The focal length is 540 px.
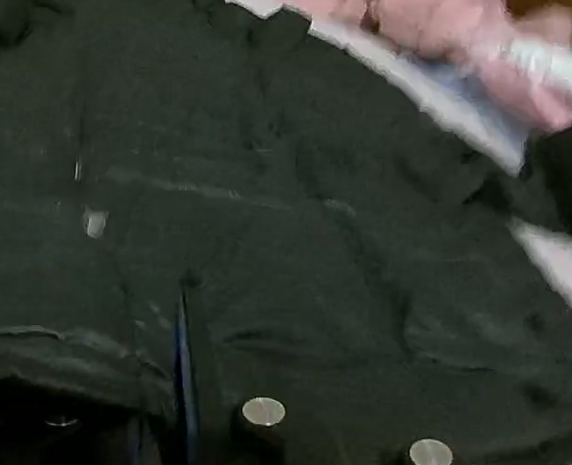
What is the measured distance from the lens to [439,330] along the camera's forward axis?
0.288 metres

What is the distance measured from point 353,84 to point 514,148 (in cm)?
39.2

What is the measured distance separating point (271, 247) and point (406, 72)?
76.8 cm

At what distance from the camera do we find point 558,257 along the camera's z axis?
57.2 centimetres

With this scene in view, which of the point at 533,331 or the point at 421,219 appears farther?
the point at 421,219

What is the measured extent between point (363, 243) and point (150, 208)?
0.443ft

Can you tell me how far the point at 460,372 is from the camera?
27.1cm

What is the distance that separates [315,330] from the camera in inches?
9.58

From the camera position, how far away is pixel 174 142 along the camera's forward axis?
0.338 meters

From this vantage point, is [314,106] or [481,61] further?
[481,61]

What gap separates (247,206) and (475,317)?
0.158m

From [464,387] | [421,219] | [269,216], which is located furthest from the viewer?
[421,219]

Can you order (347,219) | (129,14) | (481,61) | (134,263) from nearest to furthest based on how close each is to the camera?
1. (134,263)
2. (347,219)
3. (129,14)
4. (481,61)

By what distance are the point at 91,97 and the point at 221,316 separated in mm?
199

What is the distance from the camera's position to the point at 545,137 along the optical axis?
65.9 centimetres

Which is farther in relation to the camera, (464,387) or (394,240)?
(394,240)

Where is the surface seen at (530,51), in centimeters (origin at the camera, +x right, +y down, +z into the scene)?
(43.3, -28.5, 82.4)

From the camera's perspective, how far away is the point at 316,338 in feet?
0.786

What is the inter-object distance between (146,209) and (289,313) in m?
0.090

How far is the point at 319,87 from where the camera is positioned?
56.1cm

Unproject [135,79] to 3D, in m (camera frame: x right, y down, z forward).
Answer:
(-0.114, -0.118, 0.393)

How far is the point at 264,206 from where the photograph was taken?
1.037 feet

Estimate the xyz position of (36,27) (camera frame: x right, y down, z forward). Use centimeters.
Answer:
(-20.1, -16.8, 38.7)
